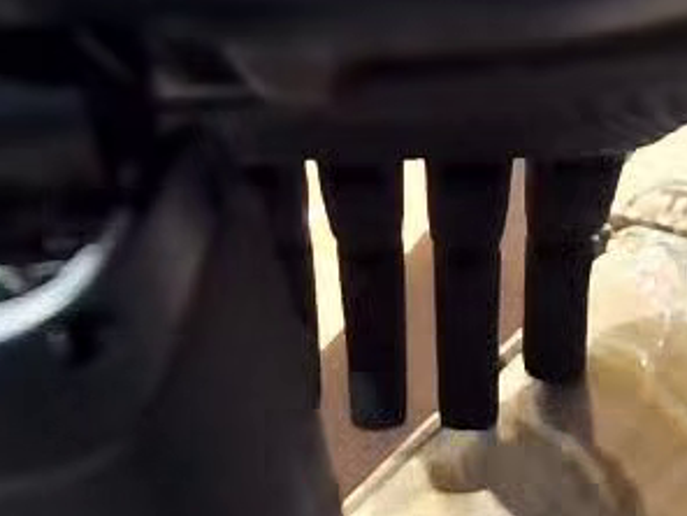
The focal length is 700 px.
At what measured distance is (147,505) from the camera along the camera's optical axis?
0.054 metres

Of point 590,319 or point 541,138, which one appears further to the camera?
point 590,319

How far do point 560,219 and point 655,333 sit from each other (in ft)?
0.152

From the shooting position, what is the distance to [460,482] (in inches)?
6.54

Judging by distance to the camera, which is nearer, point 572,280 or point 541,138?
point 541,138

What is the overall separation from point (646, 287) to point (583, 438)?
0.041 metres

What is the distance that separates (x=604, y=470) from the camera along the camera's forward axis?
14.6cm

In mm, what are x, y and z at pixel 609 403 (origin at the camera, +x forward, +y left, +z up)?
(156, -60, -33)

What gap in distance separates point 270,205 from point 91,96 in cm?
3.7

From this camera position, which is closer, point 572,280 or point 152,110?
point 152,110

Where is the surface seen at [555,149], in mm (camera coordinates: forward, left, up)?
(72, -22, 11)

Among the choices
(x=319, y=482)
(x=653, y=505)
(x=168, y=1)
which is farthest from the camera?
(x=653, y=505)

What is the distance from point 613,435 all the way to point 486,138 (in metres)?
0.107

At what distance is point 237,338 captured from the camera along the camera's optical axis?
2.37 inches

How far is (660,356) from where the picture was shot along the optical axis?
0.509 ft

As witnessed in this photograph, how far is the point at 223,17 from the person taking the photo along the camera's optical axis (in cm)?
5.0

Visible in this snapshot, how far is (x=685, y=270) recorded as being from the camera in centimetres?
16.5

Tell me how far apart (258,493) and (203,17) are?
0.131 ft

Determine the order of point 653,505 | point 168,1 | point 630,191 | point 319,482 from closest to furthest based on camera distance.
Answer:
point 168,1
point 319,482
point 653,505
point 630,191

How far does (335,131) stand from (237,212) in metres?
0.011

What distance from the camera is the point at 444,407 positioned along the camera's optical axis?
0.151m

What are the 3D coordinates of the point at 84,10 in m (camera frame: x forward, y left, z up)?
(0.050, 0.018, 0.017)

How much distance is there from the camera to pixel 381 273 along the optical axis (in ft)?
0.410
